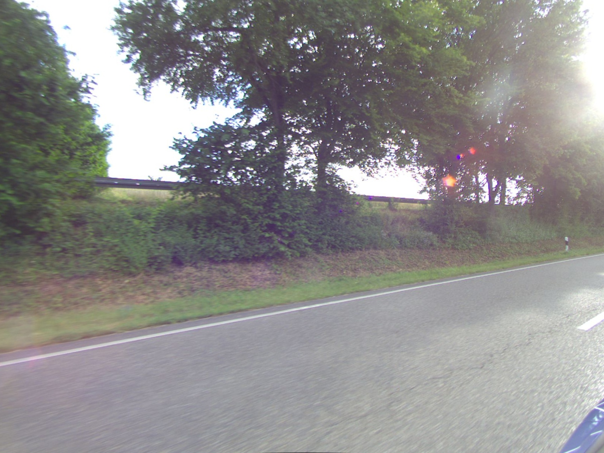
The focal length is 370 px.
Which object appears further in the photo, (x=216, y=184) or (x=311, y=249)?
(x=311, y=249)

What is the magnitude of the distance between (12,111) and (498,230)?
2412 cm

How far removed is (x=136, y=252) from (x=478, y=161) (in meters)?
20.7

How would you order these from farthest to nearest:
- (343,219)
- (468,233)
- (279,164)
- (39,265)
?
(468,233)
(343,219)
(279,164)
(39,265)

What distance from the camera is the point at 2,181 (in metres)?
7.41

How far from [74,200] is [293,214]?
6433 millimetres

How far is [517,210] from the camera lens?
89.5 feet

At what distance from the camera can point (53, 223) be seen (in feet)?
28.4

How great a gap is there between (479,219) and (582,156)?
11.9 meters

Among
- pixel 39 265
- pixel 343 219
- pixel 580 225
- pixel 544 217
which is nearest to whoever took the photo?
pixel 39 265

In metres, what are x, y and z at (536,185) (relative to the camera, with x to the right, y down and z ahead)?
(18.64, -3.16, 29.51)

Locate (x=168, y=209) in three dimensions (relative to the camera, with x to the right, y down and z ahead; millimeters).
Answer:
(-4007, -492, 11286)

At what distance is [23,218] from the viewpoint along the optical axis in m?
8.20

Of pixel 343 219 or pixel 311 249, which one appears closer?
pixel 311 249

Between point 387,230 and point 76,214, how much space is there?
1170 cm

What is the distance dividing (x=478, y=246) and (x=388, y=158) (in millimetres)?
7669

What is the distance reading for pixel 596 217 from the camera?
4070cm

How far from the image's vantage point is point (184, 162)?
37.0 feet

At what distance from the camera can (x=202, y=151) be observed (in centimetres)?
1060

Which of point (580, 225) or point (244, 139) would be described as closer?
point (244, 139)

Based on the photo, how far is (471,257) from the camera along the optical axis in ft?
62.5

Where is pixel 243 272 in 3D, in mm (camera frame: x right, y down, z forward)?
(-1656, 1254, 10614)

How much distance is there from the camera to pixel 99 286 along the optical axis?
326 inches
